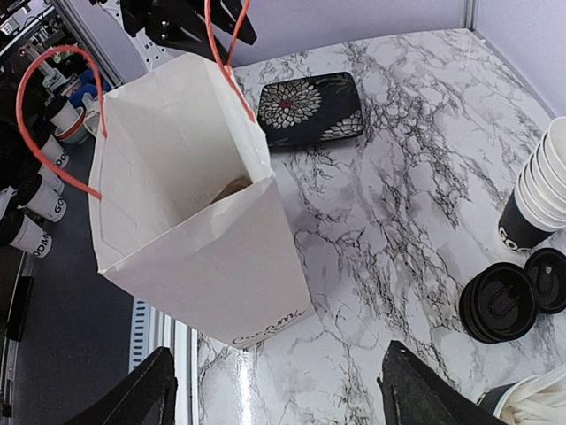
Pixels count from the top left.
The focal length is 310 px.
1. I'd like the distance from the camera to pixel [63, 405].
About 14.9 inches.
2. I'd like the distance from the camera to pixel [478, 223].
About 14.6 inches.
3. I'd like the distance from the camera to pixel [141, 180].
About 11.7 inches.
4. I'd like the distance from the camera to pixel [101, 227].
About 7.4 inches.
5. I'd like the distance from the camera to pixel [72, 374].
About 16.1 inches.
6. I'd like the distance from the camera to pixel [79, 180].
About 27.5 inches.
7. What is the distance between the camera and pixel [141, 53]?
About 18.6 inches.
